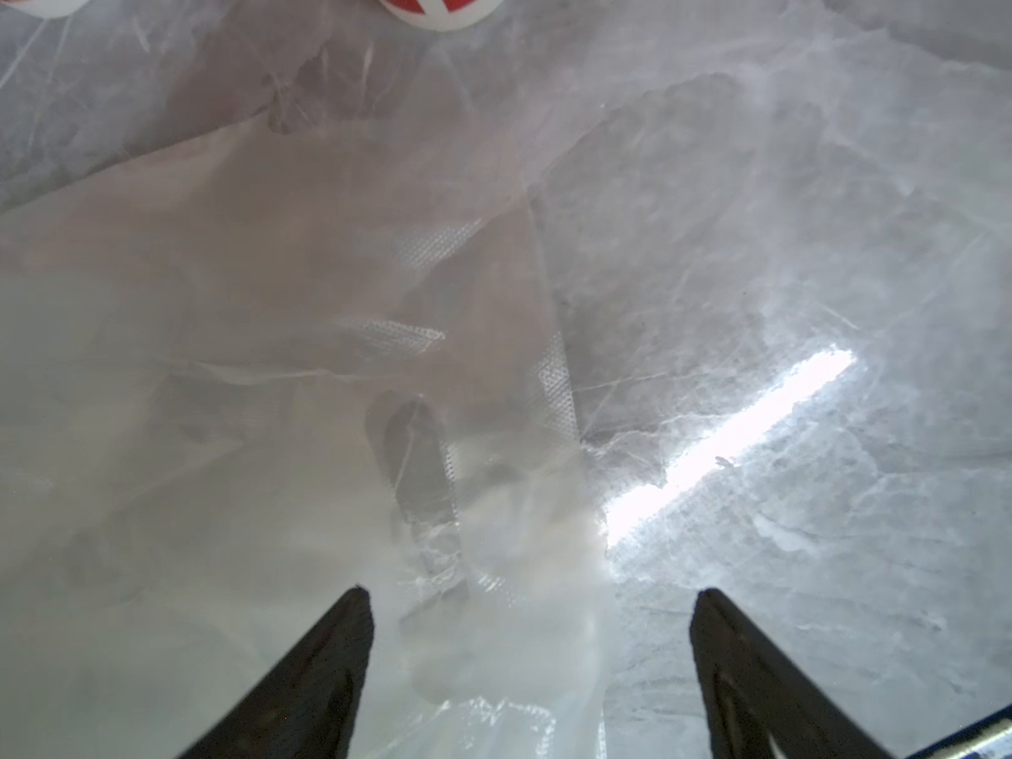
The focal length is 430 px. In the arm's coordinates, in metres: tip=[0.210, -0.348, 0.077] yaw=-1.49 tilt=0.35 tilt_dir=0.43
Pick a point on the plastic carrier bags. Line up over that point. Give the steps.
Plastic carrier bags: pixel (321, 327)
Going straight down, the gripper lands at: (553, 492)
Gap right in the picture ≈ -0.088 m
Gap up in the picture ≈ 0.058 m
Picture right, in the arm's axes = (cos(yaw), sin(yaw)) = (cos(-1.49), sin(-1.49)) = (0.081, -0.997)
Picture up, in the arm's axes = (-sin(yaw), cos(yaw)) = (0.997, 0.081)
Move = gap right × picture right + gap up × picture up = -0.088 × (0.081, -0.997) + 0.058 × (0.997, 0.081) = (0.051, 0.092) m
Goal = tip + move = (0.210, -0.348) + (0.051, 0.092) = (0.261, -0.256) m
Distance to move = √(0.051² + 0.092²) = 0.105 m
Already lined up (within 0.02 m)? 0.105 ≥ 0.02, so no
